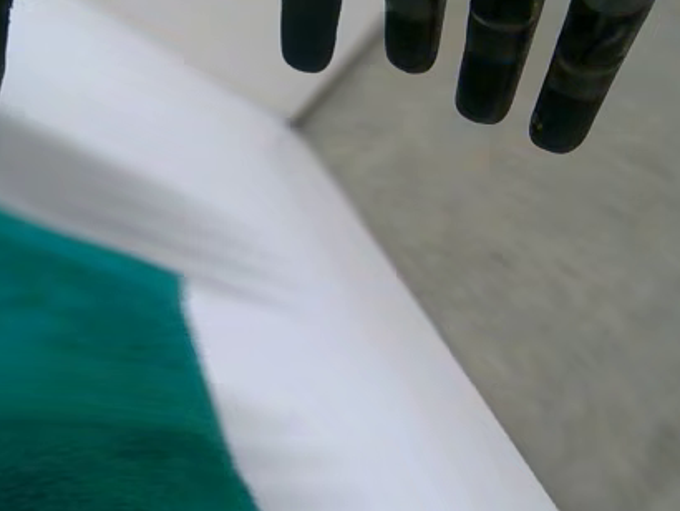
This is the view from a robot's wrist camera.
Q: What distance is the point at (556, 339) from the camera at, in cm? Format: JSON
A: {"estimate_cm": 64.0}
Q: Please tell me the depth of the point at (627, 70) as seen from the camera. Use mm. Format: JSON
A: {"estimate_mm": 673}
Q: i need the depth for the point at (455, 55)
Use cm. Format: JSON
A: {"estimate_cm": 80.0}
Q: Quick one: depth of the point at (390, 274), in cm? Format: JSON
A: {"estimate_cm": 73.5}
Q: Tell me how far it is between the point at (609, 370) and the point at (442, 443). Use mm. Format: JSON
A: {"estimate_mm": 176}
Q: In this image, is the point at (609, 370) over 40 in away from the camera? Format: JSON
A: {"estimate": false}
